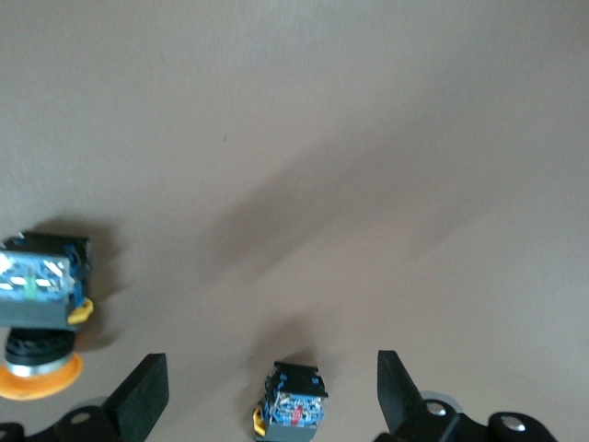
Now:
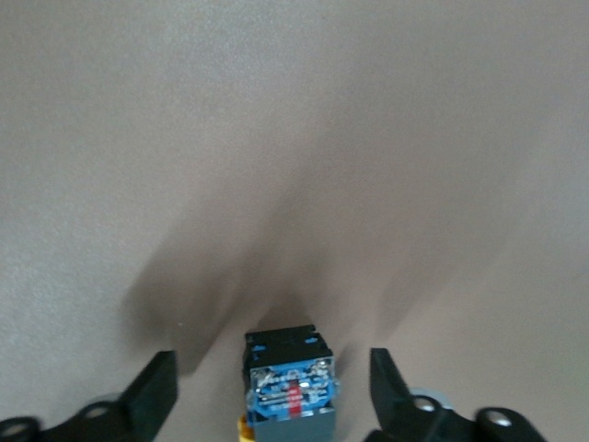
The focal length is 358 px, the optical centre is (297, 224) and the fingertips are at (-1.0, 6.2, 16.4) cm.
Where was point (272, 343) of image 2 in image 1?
[292, 376]
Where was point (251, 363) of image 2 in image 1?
[278, 386]
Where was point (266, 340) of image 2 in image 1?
[288, 372]
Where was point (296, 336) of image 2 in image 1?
[306, 374]
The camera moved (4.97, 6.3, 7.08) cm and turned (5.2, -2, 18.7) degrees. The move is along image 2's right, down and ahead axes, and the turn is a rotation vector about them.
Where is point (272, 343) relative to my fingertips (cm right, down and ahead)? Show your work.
In image 1: (292, 376)
Lens distortion: small
Without the rotation = (292, 376) rotated by (-5.2, 2, -18.7) degrees = (361, 407)
Disparity in x = 361 - 272 = 89 px
Pixels from centre = 361 - 297 = 64 px
Depth = (focal length · move right - pixels from centre · move ahead) / disparity = (358 · 4.97 - 64 · 7.08) / 89 = (1779.26 - 453.12) / 89 = 1326.14 / 89 = 14.9 cm
Right of the camera = (x - centre x) · depth / focal length = (272 - 297) · 14.9 / 358 = -1.0 cm
Down from the camera = (y - centre y) · depth / focal length = (343 - 224) · 14.9 / 358 = 5.0 cm
From the fingertips = (right, down, depth) - fingertips = (-1.0, 5.0, 14.9) - (-1.0, 6.2, 16.4) = (0.0, -1.2, -1.5) cm
If I closed now, would that point be between the fingertips? maybe
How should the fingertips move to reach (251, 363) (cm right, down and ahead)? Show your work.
In image 1: (278, 386)
Lens distortion: small
Without the rotation = (278, 386) rotated by (-5.2, 2, -18.7) degrees = (351, 422)
Disparity in x = 351 - 251 = 100 px
Pixels from centre = 351 - 297 = 54 px
Depth = (focal length · move right - pixels from centre · move ahead) / disparity = (358 · 4.97 - 54 · 7.08) / 100 = (1779.26 - 382.32) / 100 = 1396.94 / 100 = 14.0 cm
Right of the camera = (x - centre x) · depth / focal length = (251 - 297) · 14.0 / 358 = -1.8 cm
Down from the camera = (y - centre y) · depth / focal length = (363 - 224) · 14.0 / 358 = 5.4 cm
From the fingertips = (right, down, depth) - fingertips = (-1.8, 5.4, 14.0) - (-1.0, 6.2, 16.4) = (-0.8, -0.8, -2.4) cm
If I closed now, would that point be between the fingertips? maybe
